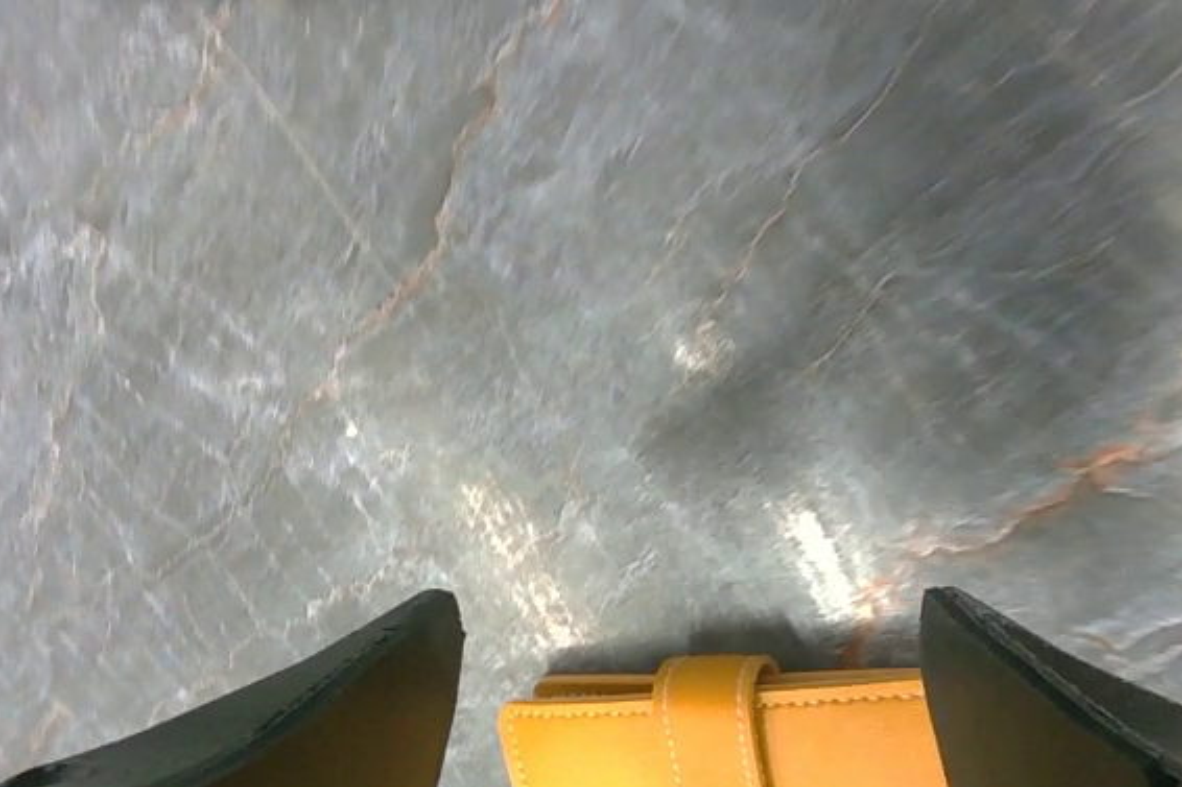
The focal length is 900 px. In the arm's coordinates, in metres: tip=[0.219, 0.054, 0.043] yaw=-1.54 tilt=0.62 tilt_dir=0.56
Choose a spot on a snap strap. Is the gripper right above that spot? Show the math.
Snap strap: pixel (704, 687)
Spot straight below the gripper: (754, 530)
Gap right in the image ~ -0.006 m
Gap up in the image ~ -0.029 m
Image right, in the arm's axes = (cos(yaw), sin(yaw)) = (cos(-1.54), sin(-1.54)) = (0.031, -1.000)
Image up, in the arm's axes = (-sin(yaw), cos(yaw)) = (1.000, 0.031)
Move = gap right * image right + gap up * image up = -0.006 * (0.031, -1.000) + (-0.029) * (1.000, 0.031) = (-0.029, 0.005) m
Goal = tip + move = (0.219, 0.054) + (-0.029, 0.005) = (0.190, 0.059) m
Distance to move = sqrt((-0.029)**2 + 0.005**2) = 0.029 m
Lined up (within 0.02 m)? 0.029 >= 0.02, so no
